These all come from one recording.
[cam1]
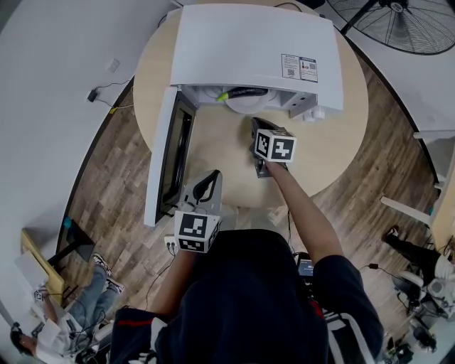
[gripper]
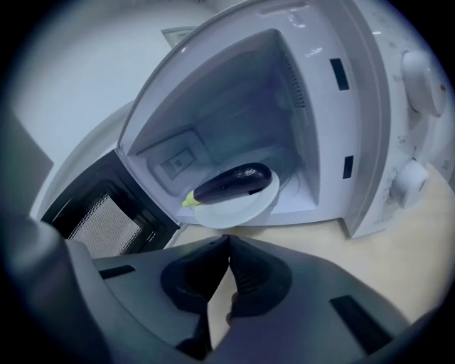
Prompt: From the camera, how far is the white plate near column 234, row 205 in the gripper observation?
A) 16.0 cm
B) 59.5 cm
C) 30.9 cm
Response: A)

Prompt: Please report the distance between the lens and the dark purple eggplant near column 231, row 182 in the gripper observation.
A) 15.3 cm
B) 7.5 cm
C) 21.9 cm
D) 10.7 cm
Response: A)

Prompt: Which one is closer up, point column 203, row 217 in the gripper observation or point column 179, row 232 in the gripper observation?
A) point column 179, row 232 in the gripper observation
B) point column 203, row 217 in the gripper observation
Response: B)

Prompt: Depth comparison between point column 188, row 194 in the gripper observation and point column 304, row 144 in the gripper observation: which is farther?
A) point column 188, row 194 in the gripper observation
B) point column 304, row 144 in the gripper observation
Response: A)

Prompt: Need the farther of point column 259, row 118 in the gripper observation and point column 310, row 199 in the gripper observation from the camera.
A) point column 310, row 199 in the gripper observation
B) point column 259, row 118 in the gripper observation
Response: B)

